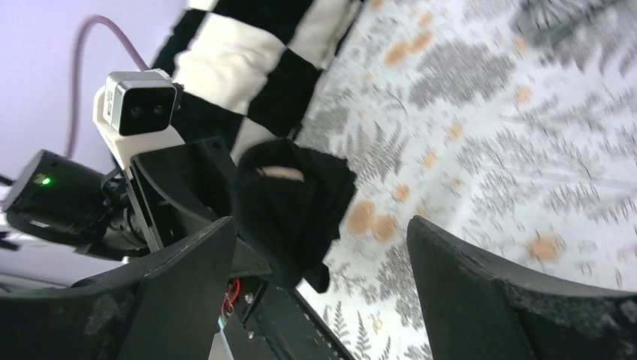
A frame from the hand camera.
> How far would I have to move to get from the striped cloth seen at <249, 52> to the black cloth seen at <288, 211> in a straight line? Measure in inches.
about 16.0 inches
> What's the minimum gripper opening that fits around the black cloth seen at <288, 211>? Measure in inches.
about 2.6 inches
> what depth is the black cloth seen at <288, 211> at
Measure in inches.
about 7.2 inches
